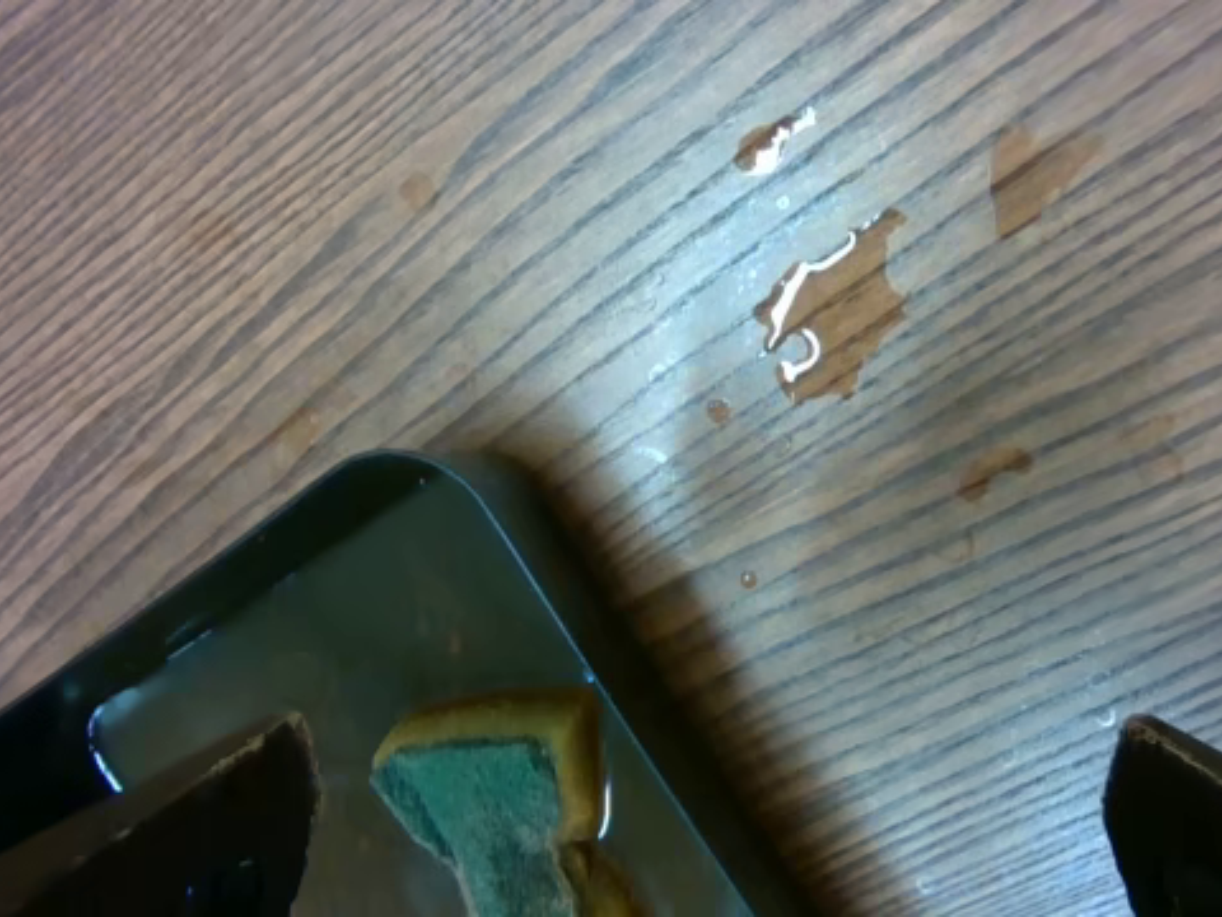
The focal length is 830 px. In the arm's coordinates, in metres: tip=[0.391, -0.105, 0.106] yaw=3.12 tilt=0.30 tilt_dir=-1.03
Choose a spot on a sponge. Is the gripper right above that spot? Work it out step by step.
Sponge: pixel (487, 773)
Going straight down, the gripper lands at: (782, 518)
Error right in the image ≈ -0.066 m
Error up in the image ≈ -0.057 m
Image right, in the arm's axes = (cos(yaw), sin(yaw)) = (cos(3.12), sin(3.12)) = (-1.000, 0.022)
Image up, in the arm's axes = (-sin(yaw), cos(yaw)) = (-0.022, -1.000)
Move = error right × image right + error up × image up = -0.066 × (-1.000, 0.022) + (-0.057) × (-0.022, -1.000) = (0.067, 0.056) m
Target = tip + move = (0.391, -0.105) + (0.067, 0.056) = (0.458, -0.049) m
Length of the move = √(0.067² + 0.056²) = 0.087 m
Lined up (within 0.02 m)? 0.087 ≥ 0.02, so no
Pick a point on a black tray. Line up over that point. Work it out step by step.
Black tray: pixel (400, 599)
Going straight down, the gripper lands at: (782, 518)
Error right in the image ≈ -0.102 m
Error up in the image ≈ -0.027 m
Image right, in the arm's axes = (cos(yaw), sin(yaw)) = (cos(3.12), sin(3.12)) = (-1.000, 0.022)
Image up, in the arm's axes = (-sin(yaw), cos(yaw)) = (-0.022, -1.000)
Move = error right × image right + error up × image up = -0.102 × (-1.000, 0.022) + (-0.027) × (-0.022, -1.000) = (0.103, 0.025) m
Target = tip + move = (0.391, -0.105) + (0.103, 0.025) = (0.494, -0.080) m
Length of the move = √(0.103² + 0.025²) = 0.106 m
Already lined up (within 0.02 m)? 0.106 ≥ 0.02, so no
